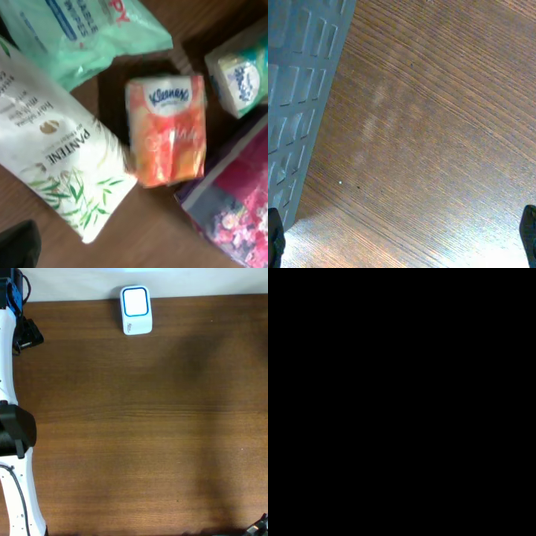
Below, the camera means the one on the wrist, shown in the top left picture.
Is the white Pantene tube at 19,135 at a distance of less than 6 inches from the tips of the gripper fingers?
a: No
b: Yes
b

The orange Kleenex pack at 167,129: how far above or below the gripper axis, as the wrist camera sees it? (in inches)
0.2 inches up.

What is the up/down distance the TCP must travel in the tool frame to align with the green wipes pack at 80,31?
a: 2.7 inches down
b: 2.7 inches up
b

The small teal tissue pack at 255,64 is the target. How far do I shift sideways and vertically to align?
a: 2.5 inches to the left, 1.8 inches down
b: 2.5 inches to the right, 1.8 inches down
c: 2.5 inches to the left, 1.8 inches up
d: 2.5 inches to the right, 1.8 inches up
d

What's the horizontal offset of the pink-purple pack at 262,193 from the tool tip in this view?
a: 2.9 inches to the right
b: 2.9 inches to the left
a

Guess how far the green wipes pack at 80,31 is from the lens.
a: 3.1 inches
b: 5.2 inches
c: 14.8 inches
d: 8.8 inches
b

